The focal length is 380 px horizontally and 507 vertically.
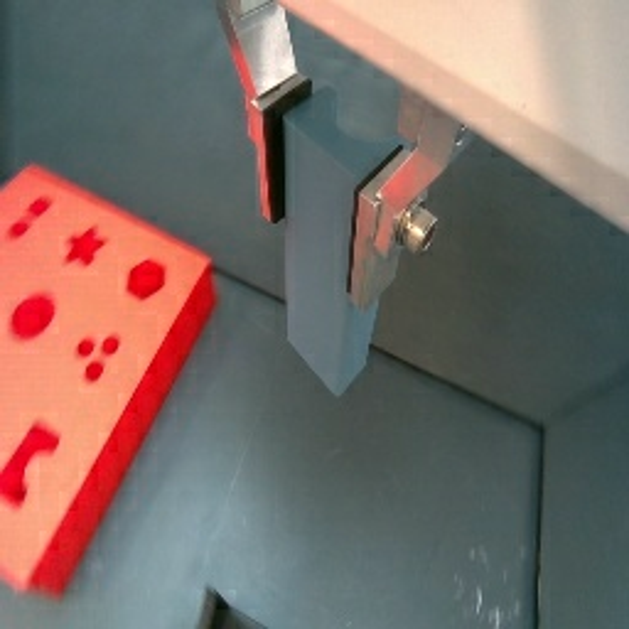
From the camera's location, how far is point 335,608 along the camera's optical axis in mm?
289

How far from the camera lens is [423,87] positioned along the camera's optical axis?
7.6cm

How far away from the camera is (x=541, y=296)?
0.335 meters

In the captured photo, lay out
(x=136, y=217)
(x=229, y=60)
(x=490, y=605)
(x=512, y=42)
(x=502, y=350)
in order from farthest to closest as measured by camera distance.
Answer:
(x=136, y=217) → (x=229, y=60) → (x=502, y=350) → (x=490, y=605) → (x=512, y=42)

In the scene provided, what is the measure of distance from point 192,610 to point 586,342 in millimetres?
363

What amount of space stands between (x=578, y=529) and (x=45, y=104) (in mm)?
617

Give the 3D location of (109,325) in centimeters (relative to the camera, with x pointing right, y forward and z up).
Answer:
(-17.0, 32.7, -0.7)

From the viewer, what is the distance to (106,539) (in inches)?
11.87

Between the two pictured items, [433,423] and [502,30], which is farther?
[433,423]

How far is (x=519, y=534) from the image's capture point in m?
0.319

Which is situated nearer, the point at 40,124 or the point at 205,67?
the point at 205,67

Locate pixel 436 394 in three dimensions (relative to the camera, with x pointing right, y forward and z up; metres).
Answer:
(0.125, 0.370, -0.058)

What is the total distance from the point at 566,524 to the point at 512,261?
0.166m

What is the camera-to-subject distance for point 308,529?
31.3 centimetres

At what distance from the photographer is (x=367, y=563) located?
304 mm

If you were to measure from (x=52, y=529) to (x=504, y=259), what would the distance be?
38.6 cm

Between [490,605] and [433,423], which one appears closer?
[490,605]

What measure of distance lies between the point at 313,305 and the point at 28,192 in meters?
0.376

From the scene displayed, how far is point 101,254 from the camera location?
361 mm

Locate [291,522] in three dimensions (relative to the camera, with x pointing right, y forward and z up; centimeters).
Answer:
(-1.3, 31.4, -12.8)

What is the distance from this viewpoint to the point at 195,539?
0.305m

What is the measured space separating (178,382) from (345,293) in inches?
10.25

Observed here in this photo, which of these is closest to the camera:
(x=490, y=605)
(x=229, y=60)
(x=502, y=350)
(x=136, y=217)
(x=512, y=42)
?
(x=512, y=42)
